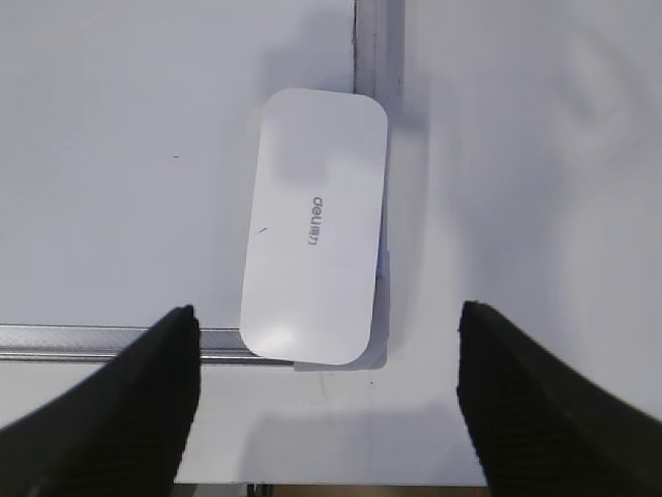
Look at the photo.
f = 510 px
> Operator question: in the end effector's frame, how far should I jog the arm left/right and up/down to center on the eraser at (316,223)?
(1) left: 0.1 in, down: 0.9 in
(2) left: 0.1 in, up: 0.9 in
(1)
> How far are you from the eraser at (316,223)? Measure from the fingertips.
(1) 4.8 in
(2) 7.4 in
(1)
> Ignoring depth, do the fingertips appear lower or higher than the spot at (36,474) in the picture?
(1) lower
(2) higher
(2)
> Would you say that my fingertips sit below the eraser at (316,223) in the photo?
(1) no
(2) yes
(2)
